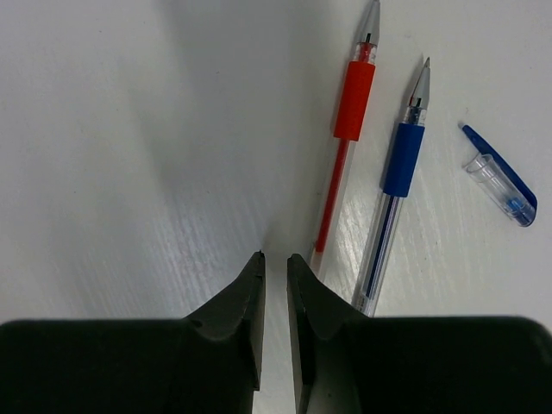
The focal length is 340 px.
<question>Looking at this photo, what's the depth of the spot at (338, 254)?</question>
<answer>Roughly 6.1 in from the viewpoint.</answer>
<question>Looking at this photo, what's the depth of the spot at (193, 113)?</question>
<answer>Roughly 5.5 in from the viewpoint.</answer>
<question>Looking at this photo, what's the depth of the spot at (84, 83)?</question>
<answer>Roughly 5.4 in from the viewpoint.</answer>
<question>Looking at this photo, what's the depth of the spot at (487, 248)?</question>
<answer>Roughly 6.0 in from the viewpoint.</answer>
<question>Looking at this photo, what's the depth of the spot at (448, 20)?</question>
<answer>Roughly 5.1 in from the viewpoint.</answer>
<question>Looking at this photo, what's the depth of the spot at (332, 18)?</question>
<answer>Roughly 5.1 in from the viewpoint.</answer>
